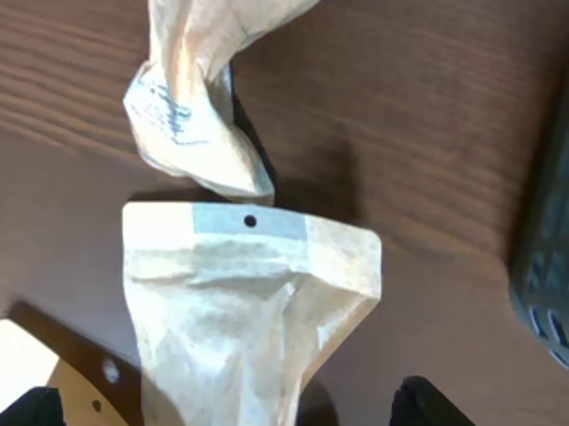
Please compute the straight-line distance between the spot at pixel [425, 80] and the spot at pixel [327, 58]. Use cm. No need to be exact. Reply in plain English.
The segment joining the spot at pixel [425, 80] and the spot at pixel [327, 58] has a length of 6 cm.

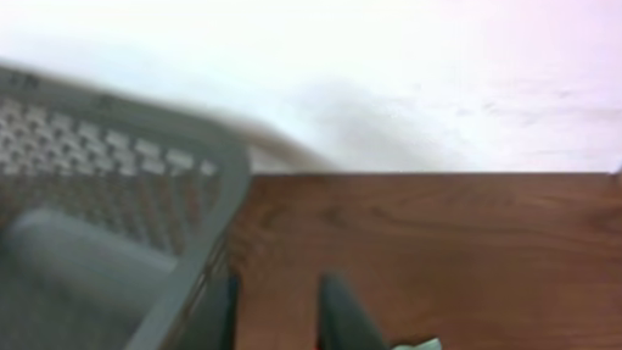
Please compute the straight-line distance between the spot at pixel [447, 0] and the spot at pixel [43, 146]. Use cm. No need to be exact. Reply in plain English.
The segment joining the spot at pixel [447, 0] and the spot at pixel [43, 146] has a length of 49 cm.

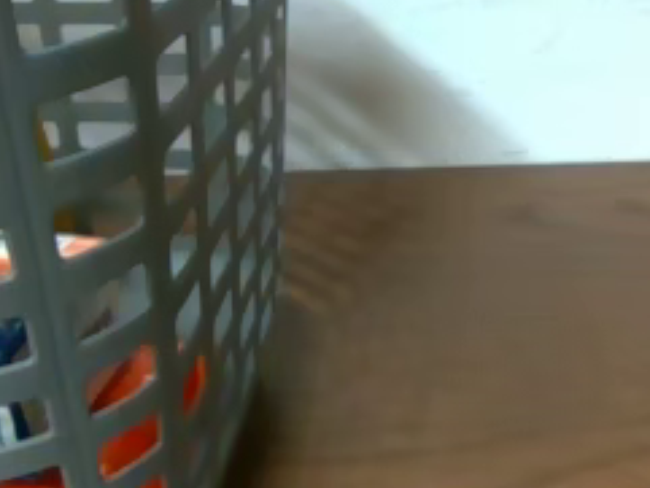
Please compute the straight-line distance between the spot at pixel [111, 408] and the spot at pixel [470, 467]. Use cm. No need to be exact. Reply in plain English.
The segment joining the spot at pixel [111, 408] and the spot at pixel [470, 467] has a length of 18 cm.

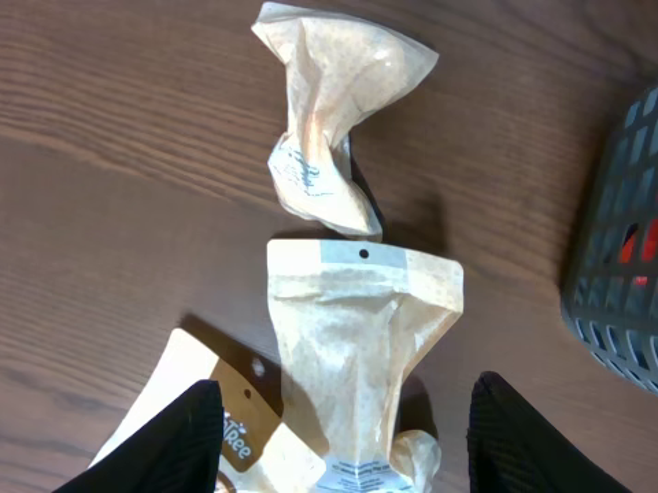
Please compute the straight-line distance between the spot at pixel [32, 266] and the spot at pixel [65, 33]. Use cm. No need to be exact. Reply in plain English.
The segment joining the spot at pixel [32, 266] and the spot at pixel [65, 33] has a length of 21 cm.

